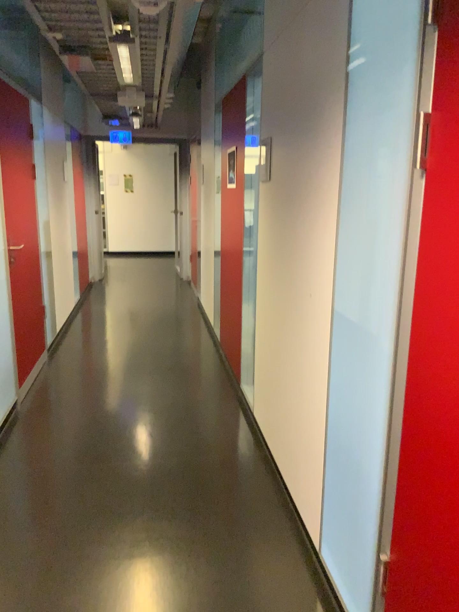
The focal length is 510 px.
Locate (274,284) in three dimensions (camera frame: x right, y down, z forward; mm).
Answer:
(238, -76, 2625)

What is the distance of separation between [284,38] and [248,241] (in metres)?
1.50

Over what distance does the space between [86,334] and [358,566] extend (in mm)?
3793

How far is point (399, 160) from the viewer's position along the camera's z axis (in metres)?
1.27

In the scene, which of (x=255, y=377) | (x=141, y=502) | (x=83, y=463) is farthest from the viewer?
(x=255, y=377)

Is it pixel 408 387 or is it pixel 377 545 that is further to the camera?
pixel 377 545

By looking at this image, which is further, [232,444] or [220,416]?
[220,416]

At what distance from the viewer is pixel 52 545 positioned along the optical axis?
81.7 inches

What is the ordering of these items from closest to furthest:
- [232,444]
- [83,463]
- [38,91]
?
1. [83,463]
2. [232,444]
3. [38,91]

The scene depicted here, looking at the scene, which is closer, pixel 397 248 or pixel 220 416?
pixel 397 248

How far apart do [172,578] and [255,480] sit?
735 mm

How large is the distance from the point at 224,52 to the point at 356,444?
3.06 metres

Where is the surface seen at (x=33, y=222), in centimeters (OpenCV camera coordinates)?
(-134, -53, 352)

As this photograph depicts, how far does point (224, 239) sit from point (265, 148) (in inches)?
48.2

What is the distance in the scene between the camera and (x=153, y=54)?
11.7ft

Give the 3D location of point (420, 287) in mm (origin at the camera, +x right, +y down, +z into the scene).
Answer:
(444, -29, 1179)

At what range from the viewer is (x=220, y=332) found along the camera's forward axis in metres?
4.12

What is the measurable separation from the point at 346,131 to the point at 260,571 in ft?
5.36

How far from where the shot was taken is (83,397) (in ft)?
11.5

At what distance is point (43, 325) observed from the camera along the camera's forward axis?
3.99 m

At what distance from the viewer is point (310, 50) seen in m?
1.89

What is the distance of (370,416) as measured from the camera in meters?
1.47

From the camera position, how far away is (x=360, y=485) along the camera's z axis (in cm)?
155
